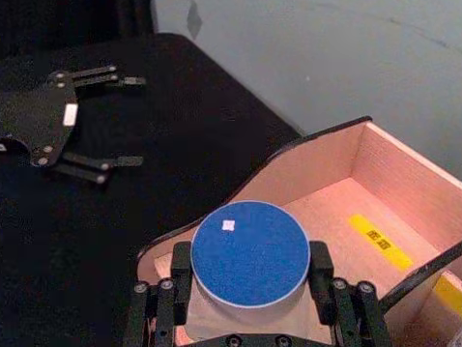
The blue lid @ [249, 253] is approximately 4.6 cm in width.
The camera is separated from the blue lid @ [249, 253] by 14.8 cm.
